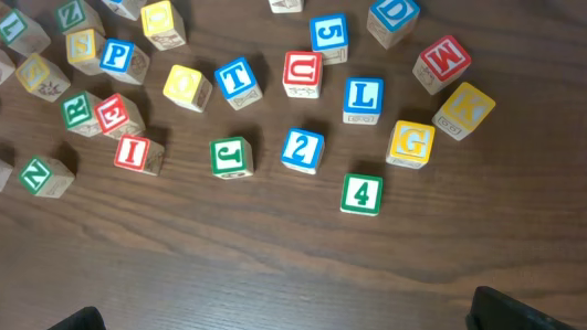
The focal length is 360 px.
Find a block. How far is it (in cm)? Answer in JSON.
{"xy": [470, 105], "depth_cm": 27.8}
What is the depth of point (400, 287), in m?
0.30
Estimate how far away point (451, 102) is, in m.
0.28
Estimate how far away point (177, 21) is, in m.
0.34
